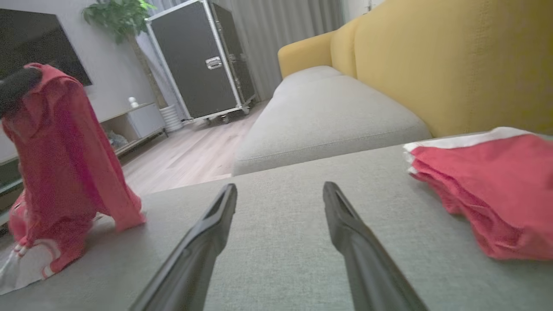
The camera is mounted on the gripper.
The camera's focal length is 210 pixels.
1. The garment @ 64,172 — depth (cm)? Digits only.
27.1
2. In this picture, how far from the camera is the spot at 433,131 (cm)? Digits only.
54.7
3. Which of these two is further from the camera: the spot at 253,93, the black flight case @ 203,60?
spot at 253,93
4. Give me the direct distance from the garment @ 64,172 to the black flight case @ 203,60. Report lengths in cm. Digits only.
250.2
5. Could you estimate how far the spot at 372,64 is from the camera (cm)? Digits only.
99.7
